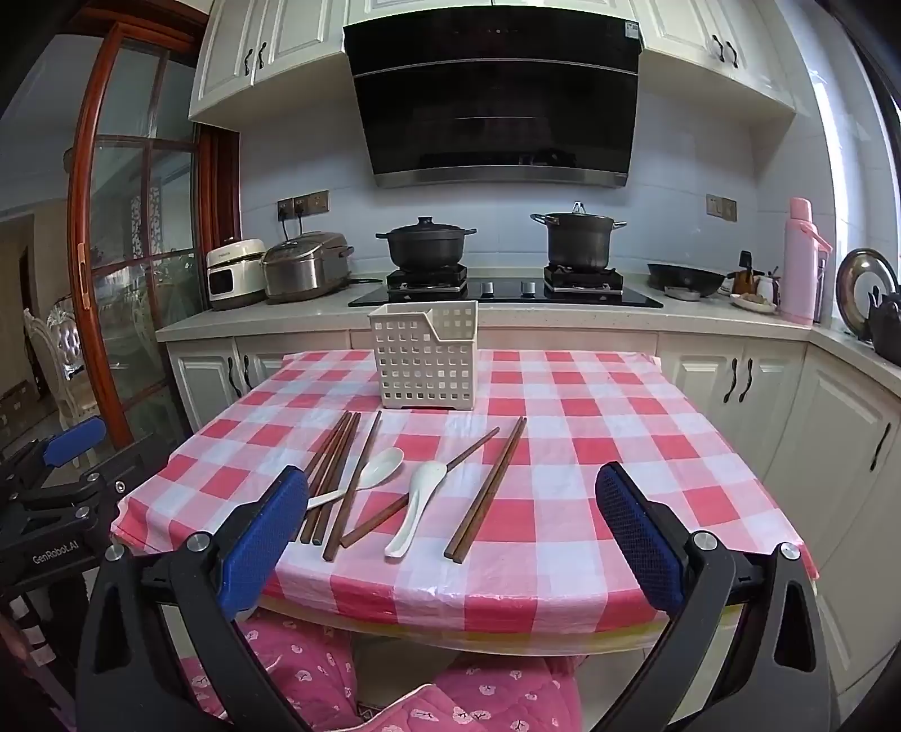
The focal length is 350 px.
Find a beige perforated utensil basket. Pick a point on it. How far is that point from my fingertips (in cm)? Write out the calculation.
Where the fingertips would meet: pixel (455, 468), depth ≈ 12.9 cm
Beige perforated utensil basket: pixel (427, 352), depth ≈ 48.5 cm
Forward = object depth − fingertip depth = 48.5 − 12.9 = 35.6 cm
Right of the fingertips ≈ -3.7 cm
Down from the fingertips ≈ -6.5 cm
Distance = √(forward² + right² + down²) = √(35.6² + (-3.7)² + (-6.5)²) = 36.4 cm
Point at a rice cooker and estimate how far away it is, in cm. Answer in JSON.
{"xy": [236, 283], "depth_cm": 102.7}
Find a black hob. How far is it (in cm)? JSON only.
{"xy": [511, 293], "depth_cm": 86.1}
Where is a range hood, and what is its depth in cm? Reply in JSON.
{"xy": [483, 92], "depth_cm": 82.2}
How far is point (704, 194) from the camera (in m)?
1.02
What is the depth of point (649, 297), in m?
0.87
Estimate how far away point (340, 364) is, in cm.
73.2
